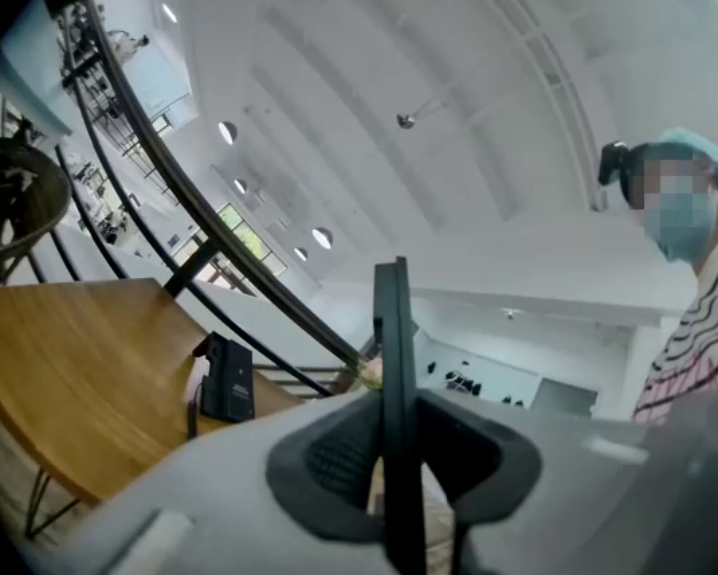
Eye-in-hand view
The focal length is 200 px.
Depth of point 287,383 from the viewer, in m? 2.41 metres
Depth of point 246,391 from the viewer, in m? 0.46 metres
Depth of point 493,383 from the viewer, in m? 2.91 metres
Depth of point 267,216 from the viewer, in m? 6.35 metres
